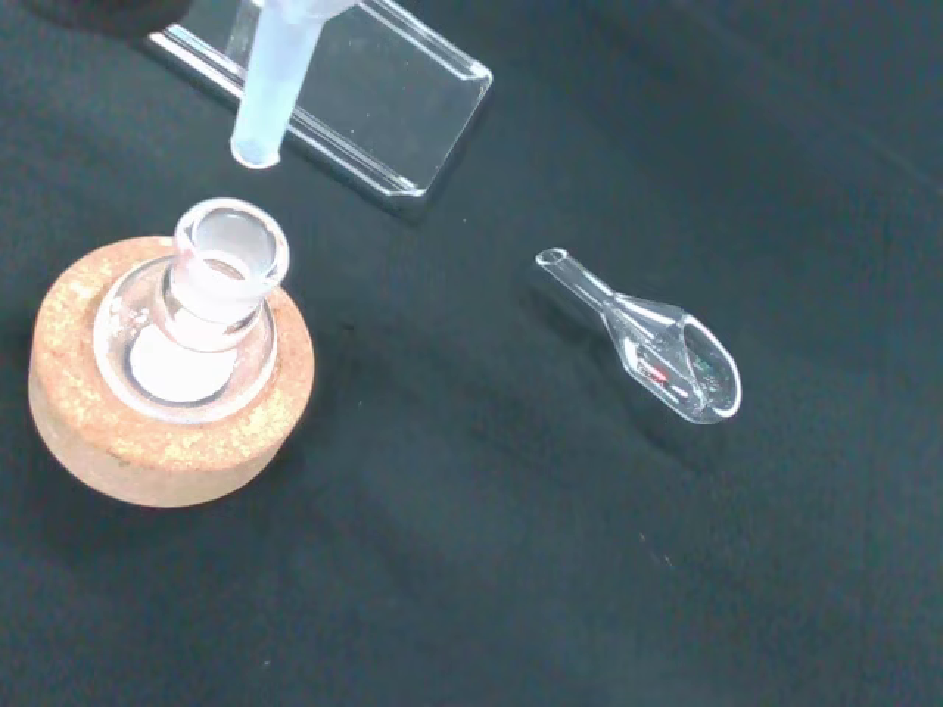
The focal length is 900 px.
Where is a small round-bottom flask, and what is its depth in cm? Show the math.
Location: (184, 324)
Endpoints: (149, 262), (267, 381)
Size in pixels = sqrt((267 - 149)^2 + (381 - 262)^2) = 168 px
True size: about 4.7 cm
Distance from the camera = focal length * true size / size in pixels = 900 * 4.7 / 168 = 25.2 cm
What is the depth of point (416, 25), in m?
0.428
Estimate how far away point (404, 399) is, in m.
0.329
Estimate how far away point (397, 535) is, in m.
0.303
